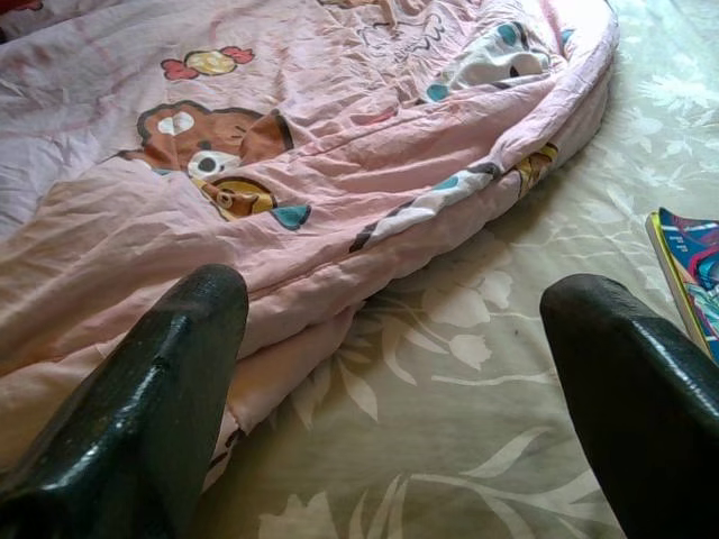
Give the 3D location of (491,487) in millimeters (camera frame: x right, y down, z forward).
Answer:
(83, 137, 280)

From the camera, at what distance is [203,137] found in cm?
49.5

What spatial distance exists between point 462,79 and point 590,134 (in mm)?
160

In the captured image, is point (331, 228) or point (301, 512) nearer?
point (301, 512)

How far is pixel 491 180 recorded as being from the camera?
0.378 meters

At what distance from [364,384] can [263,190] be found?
181 mm

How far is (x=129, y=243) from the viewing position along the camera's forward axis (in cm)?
26.9

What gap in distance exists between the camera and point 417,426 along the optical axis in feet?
0.982

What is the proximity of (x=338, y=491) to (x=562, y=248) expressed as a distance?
281 mm

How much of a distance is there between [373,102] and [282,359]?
1.195 ft

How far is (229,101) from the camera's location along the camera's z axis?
54.1 centimetres

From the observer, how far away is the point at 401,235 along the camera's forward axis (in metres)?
0.325

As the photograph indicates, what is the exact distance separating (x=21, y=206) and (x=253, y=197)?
0.236 m

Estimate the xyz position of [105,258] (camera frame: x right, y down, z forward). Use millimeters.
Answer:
(-150, -7, 263)

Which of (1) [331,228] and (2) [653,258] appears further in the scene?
(2) [653,258]

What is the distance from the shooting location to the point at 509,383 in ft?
1.041

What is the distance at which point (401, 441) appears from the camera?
0.966 ft

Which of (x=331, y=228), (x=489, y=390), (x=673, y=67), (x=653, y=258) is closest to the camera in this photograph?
(x=489, y=390)

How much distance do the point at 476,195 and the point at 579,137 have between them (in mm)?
203

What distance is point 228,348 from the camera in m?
0.091

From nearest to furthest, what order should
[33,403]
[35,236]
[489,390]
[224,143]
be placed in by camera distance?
[33,403] < [35,236] < [489,390] < [224,143]

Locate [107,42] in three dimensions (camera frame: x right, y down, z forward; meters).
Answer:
(-0.321, -0.292, 0.565)
